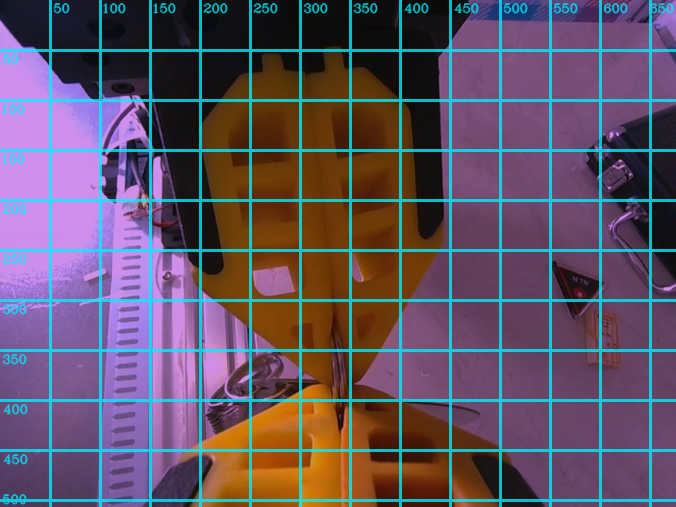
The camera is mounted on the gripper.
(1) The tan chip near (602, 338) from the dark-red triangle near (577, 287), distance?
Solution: 6.0 centimeters
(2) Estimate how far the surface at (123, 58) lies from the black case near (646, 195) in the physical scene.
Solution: 57.6 centimeters
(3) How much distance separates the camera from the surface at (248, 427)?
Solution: 7.3 centimeters
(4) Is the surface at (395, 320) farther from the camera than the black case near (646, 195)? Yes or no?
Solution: no
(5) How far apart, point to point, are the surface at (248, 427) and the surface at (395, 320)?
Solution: 3.5 centimeters
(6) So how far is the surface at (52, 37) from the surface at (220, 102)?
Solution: 4.1 centimeters
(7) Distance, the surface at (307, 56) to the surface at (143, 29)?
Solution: 3.6 centimeters
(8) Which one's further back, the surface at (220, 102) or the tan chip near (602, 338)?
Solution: the tan chip near (602, 338)
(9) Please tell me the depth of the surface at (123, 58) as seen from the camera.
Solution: 9.1 centimeters
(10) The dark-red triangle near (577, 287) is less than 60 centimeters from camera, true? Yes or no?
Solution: yes
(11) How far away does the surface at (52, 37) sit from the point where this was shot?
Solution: 8.0 centimeters
